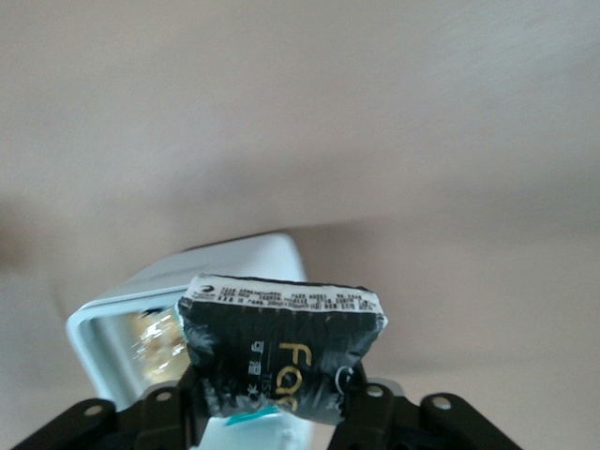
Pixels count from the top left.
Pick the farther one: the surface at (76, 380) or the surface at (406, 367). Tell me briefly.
the surface at (76, 380)
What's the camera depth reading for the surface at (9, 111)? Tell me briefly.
The camera is 0.355 m from the surface at (9, 111).
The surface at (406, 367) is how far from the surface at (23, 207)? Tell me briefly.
That's roughly 0.429 m.
